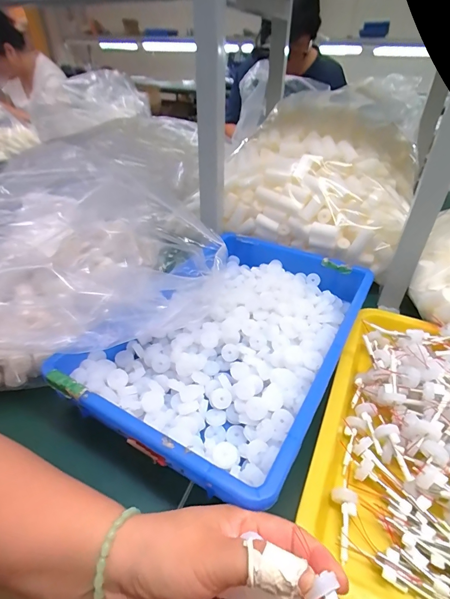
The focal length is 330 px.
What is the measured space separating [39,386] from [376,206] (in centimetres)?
51.0

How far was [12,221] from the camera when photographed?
1.150 ft

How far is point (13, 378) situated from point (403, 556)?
38.8 centimetres

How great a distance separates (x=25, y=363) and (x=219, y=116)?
39.4 cm

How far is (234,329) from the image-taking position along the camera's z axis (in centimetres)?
42.2

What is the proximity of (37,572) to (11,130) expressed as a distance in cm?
127.1

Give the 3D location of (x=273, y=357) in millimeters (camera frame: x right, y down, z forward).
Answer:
(54, 65, 374)

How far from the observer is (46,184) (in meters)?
0.414

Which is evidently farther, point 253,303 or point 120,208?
point 120,208

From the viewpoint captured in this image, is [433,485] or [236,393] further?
[236,393]

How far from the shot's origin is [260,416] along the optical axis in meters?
0.317

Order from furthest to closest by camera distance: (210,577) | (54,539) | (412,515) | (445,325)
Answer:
(445,325) → (412,515) → (54,539) → (210,577)

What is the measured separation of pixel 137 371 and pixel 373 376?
256 mm

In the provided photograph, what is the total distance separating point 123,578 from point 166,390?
176mm

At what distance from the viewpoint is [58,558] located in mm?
207

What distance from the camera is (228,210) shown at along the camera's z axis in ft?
1.898

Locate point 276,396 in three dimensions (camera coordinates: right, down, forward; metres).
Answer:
(0.051, 0.096, 0.330)

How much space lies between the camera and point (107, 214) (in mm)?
481

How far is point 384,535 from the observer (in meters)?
0.263

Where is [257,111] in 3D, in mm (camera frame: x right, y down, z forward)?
(76, -440, 781)

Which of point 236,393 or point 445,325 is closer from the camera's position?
point 236,393

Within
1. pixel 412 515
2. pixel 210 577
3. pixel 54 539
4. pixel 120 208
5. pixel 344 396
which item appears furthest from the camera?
pixel 120 208

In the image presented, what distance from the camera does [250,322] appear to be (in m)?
0.425
